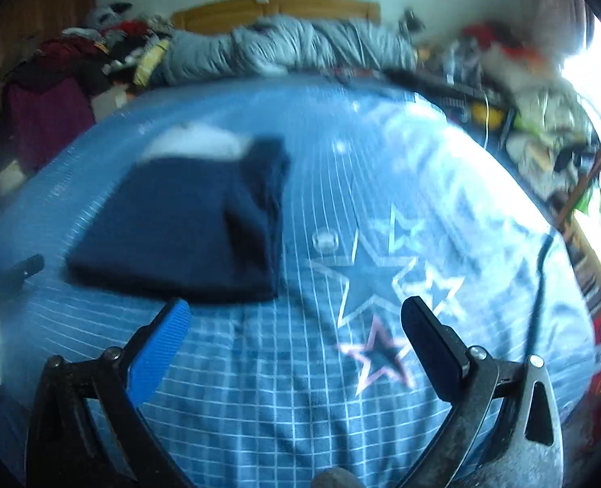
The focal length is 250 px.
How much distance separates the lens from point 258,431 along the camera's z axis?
134 mm

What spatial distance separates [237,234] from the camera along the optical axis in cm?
23.0

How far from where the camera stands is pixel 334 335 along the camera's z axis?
19.2 centimetres

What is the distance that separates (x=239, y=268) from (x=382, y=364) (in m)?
0.142

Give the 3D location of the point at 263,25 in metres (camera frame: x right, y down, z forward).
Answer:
(-0.179, -1.095, 0.882)

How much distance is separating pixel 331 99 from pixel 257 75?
1.765 feet

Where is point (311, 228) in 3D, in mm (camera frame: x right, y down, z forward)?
(12, -17, 283)

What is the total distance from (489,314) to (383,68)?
1296 mm

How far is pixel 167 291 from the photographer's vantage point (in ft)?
0.674

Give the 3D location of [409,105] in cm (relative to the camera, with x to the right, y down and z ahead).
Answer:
(36.5, -45.8, 67.9)

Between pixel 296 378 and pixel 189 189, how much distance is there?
23.3 cm

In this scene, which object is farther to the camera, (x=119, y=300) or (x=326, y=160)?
(x=326, y=160)

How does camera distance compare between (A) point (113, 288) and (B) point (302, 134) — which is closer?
(A) point (113, 288)

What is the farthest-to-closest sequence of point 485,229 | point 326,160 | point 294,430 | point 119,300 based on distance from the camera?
1. point 326,160
2. point 485,229
3. point 119,300
4. point 294,430

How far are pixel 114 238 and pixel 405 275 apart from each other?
1.022ft

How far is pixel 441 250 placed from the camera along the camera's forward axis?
0.832ft

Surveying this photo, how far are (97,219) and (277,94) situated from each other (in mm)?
684

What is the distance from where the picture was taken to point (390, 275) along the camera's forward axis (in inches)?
9.16

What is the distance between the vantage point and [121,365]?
6.0 cm

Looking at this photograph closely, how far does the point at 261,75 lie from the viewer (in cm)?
96.7

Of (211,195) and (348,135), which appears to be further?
(348,135)

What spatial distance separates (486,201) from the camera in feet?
1.028

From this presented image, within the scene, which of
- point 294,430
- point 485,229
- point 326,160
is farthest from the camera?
point 326,160
